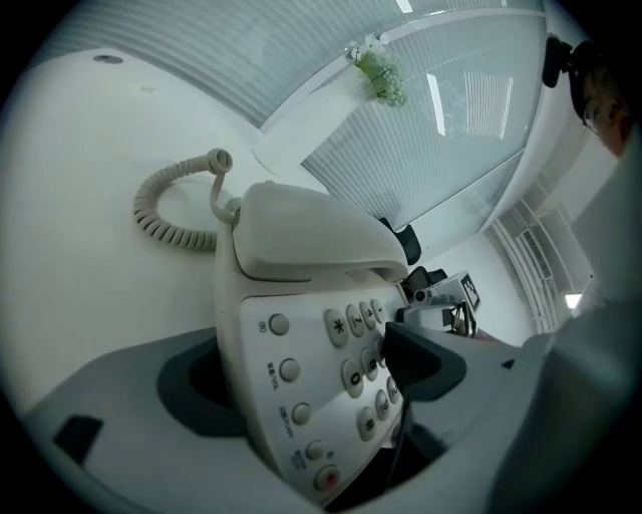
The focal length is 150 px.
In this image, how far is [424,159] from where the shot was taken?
584mm

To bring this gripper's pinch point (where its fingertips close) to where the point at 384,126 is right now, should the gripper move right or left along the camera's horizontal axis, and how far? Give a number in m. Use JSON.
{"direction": "right", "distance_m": 0.220}

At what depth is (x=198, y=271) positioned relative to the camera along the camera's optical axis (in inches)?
4.01

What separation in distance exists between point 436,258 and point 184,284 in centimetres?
365.0

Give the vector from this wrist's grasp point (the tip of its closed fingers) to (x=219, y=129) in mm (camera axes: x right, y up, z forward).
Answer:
(-197, 288, 88)

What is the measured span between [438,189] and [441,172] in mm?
160

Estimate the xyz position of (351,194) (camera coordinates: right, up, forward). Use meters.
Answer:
(0.140, 0.288, 0.674)

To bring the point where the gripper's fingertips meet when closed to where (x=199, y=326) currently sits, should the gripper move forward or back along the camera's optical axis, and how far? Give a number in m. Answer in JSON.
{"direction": "back", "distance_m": 0.026}

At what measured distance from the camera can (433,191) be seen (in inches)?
32.12

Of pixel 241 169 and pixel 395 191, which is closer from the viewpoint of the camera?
pixel 241 169

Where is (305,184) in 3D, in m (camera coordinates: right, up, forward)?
(-0.044, 0.195, 0.389)

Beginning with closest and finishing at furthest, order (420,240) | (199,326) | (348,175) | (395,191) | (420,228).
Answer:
(199,326), (348,175), (395,191), (420,228), (420,240)

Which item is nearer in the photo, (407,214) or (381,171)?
(381,171)

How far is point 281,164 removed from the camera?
0.821ft

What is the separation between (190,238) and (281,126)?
241mm

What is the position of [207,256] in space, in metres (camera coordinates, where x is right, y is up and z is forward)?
(-0.099, -0.001, 0.113)

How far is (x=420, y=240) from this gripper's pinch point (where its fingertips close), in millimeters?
1805

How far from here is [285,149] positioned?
0.23 meters

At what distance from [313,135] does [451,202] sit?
136.2cm

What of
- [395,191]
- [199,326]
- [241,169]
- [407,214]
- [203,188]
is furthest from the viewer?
[407,214]

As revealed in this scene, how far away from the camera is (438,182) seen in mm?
749

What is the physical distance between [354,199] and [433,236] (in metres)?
1.45

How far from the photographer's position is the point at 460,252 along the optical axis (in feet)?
8.28

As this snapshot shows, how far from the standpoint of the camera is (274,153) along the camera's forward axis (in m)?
0.23

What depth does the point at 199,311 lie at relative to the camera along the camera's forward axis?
8.9cm

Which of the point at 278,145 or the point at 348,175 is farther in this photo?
the point at 348,175

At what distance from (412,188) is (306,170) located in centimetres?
64.1
